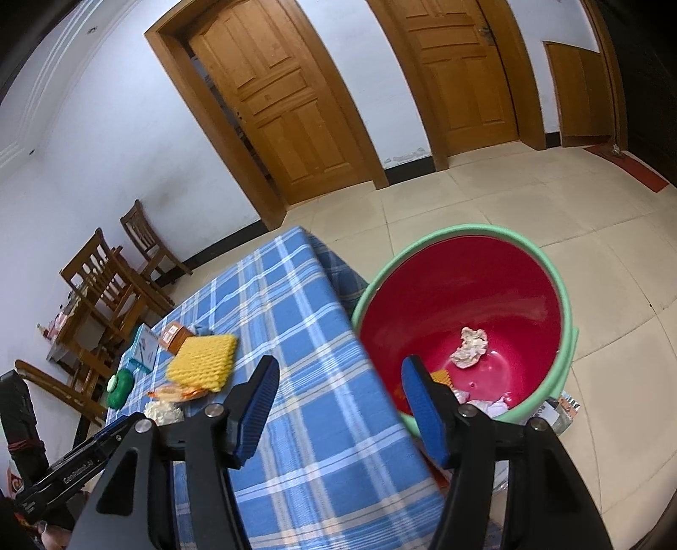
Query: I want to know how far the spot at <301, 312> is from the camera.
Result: approximately 298 millimeters
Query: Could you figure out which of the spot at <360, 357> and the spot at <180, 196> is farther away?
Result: the spot at <180, 196>
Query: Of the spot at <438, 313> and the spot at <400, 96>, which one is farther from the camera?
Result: the spot at <400, 96>
